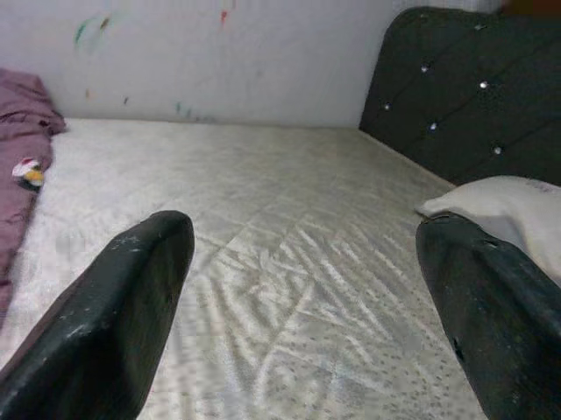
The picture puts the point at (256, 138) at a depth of 4.4 ft.
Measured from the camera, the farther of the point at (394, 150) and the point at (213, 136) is the point at (394, 150).
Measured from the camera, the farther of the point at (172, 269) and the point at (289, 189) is the point at (289, 189).
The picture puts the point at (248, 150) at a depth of 4.0 ft.
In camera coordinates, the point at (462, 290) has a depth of 0.3 ft.
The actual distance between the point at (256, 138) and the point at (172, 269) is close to 4.2 ft.
